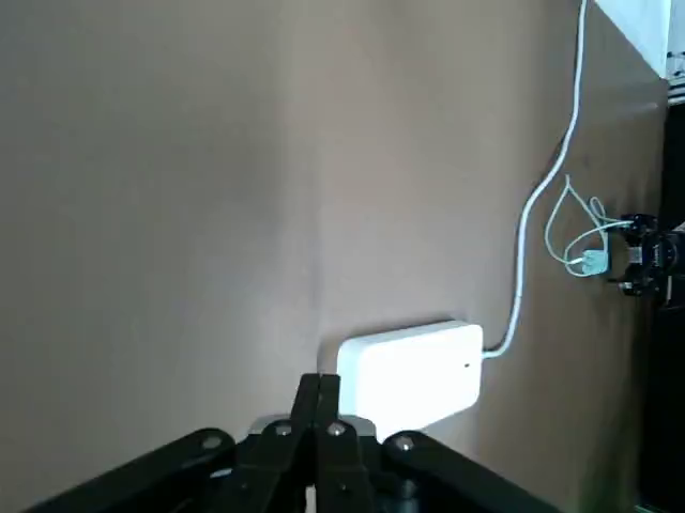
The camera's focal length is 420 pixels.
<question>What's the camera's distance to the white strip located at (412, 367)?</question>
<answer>368 mm.</answer>
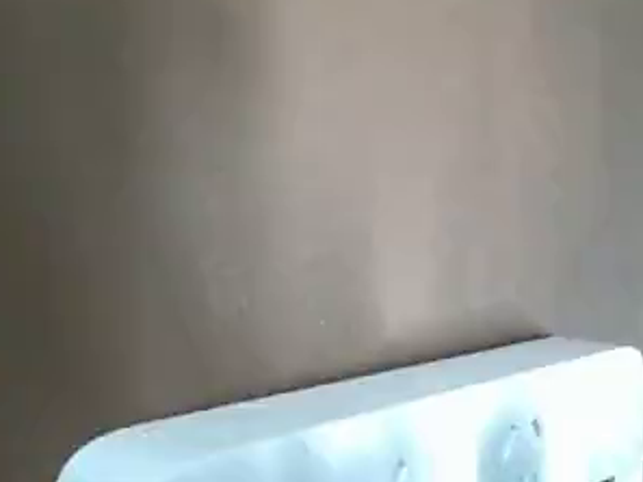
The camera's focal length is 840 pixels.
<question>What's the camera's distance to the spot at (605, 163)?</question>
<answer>294 mm.</answer>
